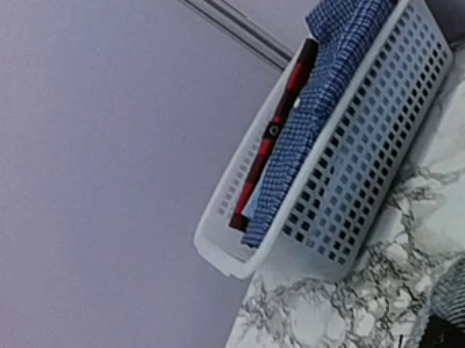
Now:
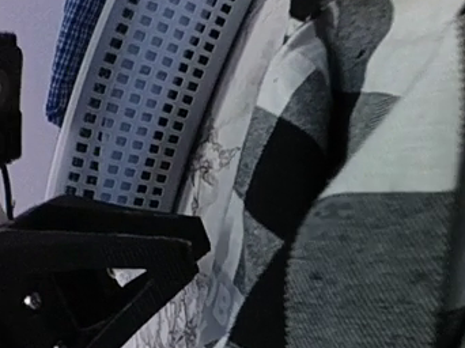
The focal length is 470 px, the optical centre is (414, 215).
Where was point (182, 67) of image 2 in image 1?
[400, 118]
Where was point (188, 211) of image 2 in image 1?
[396, 226]
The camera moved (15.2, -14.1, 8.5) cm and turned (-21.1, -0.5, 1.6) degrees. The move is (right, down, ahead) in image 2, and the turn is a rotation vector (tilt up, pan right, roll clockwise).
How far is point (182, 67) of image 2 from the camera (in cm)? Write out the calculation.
Match in image 1: (400, 118)
Lens distortion: too large to triangulate
Estimated depth ≈ 29.8 cm
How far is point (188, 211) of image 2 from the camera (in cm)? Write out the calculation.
Match in image 1: (396, 226)
Lens distortion: too large to triangulate
Estimated depth ≈ 31.8 cm
